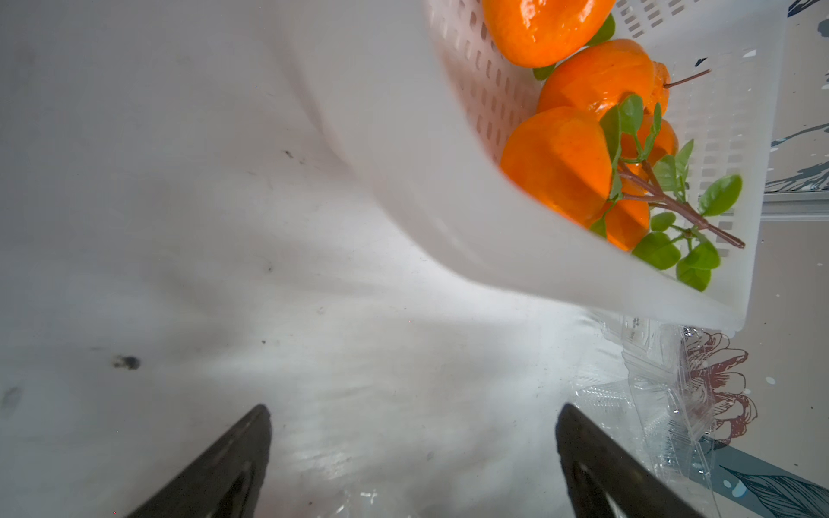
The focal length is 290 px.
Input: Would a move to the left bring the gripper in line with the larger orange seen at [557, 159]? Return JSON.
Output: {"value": false}
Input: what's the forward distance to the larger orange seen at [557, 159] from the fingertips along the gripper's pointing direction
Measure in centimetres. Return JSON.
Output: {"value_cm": 7.8}
